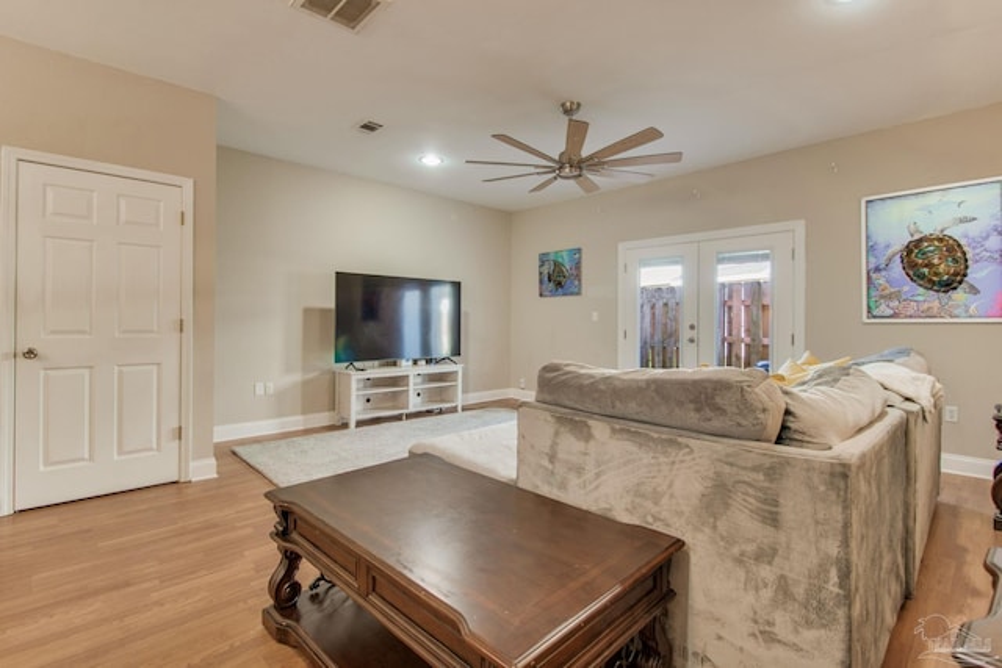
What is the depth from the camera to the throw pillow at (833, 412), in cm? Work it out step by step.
Edges: (778, 442), (887, 395)
Real span across the view ≈ 34.0 cm
Span in the image = sqrt((887 - 778)^2 + (442 - 395)^2) = 119 px
Focal length ≈ 470 px
Distance = focal length * real span / span in the image = 470 * 34.0 / 119 = 134.3 cm
